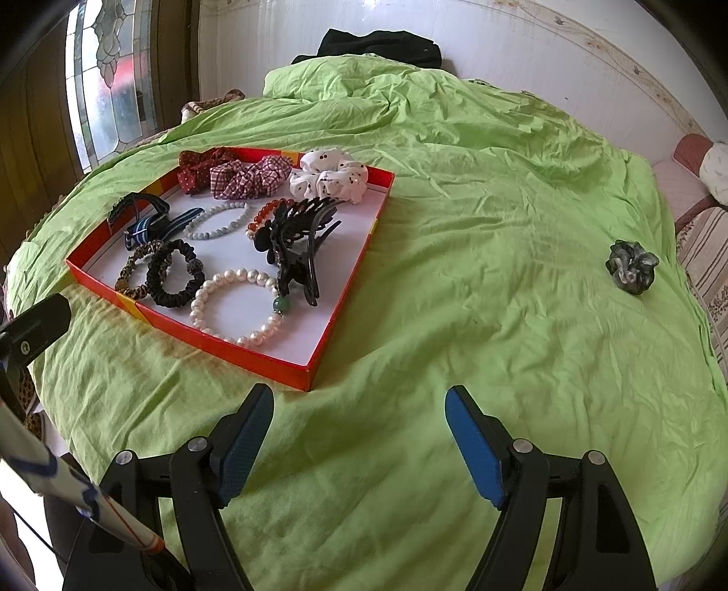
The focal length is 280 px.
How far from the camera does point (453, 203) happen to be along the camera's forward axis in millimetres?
323

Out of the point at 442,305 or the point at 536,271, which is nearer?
the point at 442,305

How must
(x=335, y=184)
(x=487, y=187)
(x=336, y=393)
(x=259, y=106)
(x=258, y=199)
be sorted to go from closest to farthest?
1. (x=336, y=393)
2. (x=335, y=184)
3. (x=258, y=199)
4. (x=487, y=187)
5. (x=259, y=106)

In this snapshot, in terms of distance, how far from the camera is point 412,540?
10.3cm

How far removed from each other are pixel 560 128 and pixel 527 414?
633mm

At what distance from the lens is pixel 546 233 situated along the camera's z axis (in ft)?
1.054

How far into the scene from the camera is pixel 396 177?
1.162ft

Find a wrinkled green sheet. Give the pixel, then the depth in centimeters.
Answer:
(478,272), 23.8 centimeters

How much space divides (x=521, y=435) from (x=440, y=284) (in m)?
0.134

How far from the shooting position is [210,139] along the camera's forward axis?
39.1 centimetres

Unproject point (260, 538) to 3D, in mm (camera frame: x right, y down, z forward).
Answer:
(-49, 111, 98)

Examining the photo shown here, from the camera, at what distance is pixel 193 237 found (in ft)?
0.698

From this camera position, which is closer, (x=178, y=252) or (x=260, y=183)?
(x=178, y=252)

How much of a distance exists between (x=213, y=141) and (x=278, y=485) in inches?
21.16

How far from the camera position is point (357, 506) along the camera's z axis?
115 millimetres

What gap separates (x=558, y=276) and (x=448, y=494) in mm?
274

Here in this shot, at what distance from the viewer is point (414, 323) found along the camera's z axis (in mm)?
192

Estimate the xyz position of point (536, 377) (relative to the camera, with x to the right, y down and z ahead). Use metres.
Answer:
(0.131, 0.047, 0.172)
